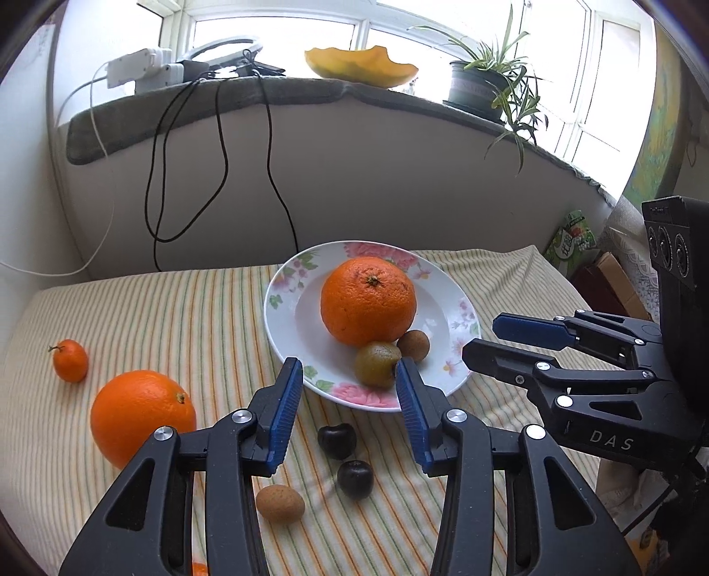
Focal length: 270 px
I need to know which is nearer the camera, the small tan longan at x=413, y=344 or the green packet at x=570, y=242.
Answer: The small tan longan
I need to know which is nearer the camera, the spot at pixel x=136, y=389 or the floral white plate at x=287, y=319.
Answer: The spot at pixel x=136, y=389
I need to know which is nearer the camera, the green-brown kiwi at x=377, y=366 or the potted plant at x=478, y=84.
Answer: The green-brown kiwi
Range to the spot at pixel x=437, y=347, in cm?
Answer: About 21.6 cm
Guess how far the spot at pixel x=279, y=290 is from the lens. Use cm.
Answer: About 21.6 cm
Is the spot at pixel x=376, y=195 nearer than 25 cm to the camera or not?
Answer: No
